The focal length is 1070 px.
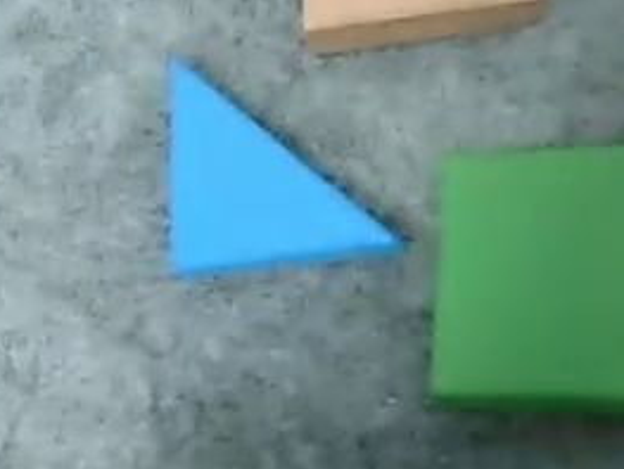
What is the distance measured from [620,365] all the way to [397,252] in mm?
32

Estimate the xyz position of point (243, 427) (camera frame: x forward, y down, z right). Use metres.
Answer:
(0.139, 0.025, -0.009)

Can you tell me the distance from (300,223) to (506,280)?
0.091ft

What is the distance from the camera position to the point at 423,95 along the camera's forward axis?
15.1 centimetres

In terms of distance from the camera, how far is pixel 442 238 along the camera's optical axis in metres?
0.137

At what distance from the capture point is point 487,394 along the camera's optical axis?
13.0cm

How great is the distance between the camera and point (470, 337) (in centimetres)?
13.2

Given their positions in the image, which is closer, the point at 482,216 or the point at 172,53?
the point at 482,216

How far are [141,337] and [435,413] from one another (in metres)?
0.041

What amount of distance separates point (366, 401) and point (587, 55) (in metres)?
0.054

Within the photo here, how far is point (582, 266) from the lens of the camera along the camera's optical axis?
0.133 meters

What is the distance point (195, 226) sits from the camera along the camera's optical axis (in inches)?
5.71

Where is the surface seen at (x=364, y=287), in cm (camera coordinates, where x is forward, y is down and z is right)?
(14.3, 0.7, 0.7)

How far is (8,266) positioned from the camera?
151 millimetres

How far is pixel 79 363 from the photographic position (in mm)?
145

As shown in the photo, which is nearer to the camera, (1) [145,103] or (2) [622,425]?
(2) [622,425]

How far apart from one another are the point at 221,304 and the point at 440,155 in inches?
1.39

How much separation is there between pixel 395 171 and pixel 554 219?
2.3 centimetres

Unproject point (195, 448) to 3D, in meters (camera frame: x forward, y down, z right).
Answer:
(0.139, 0.028, -0.015)

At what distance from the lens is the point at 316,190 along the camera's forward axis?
0.475 feet
